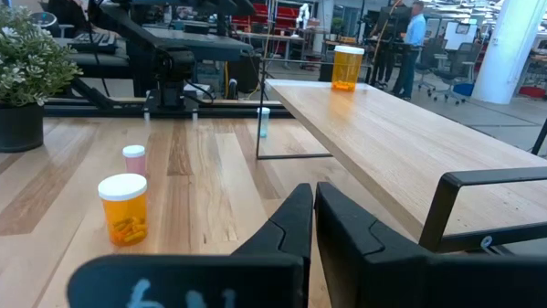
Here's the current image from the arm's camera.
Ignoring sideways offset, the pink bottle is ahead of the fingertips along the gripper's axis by 267 mm.
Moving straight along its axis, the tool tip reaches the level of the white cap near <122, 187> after 169 mm.
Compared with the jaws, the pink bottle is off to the left.
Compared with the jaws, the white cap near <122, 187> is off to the left.
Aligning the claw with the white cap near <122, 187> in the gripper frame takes 175 mm to the left and 90 mm down.
